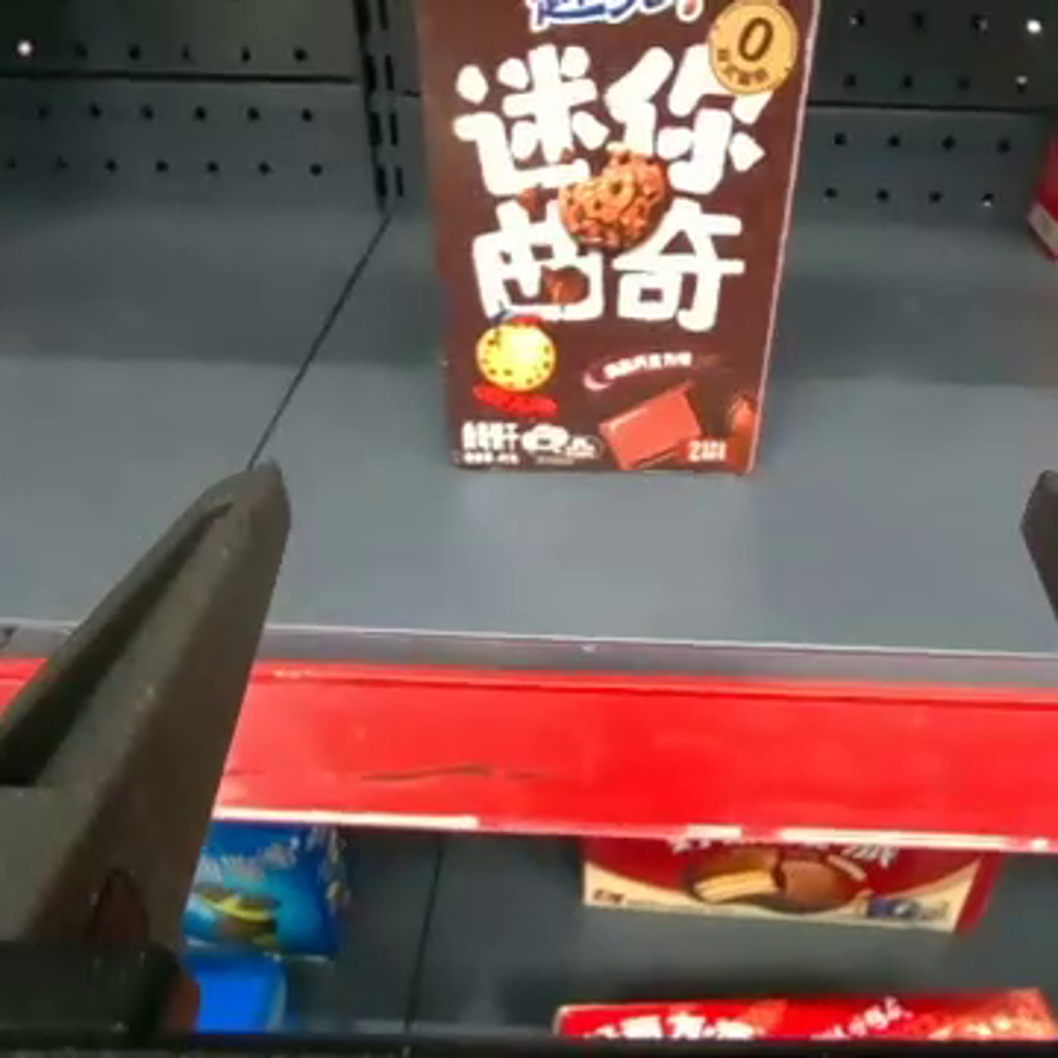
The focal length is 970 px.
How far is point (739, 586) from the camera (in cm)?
24.8
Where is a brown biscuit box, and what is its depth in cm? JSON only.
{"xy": [609, 107], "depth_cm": 22.9}
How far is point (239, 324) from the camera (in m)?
0.366
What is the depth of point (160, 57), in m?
0.451
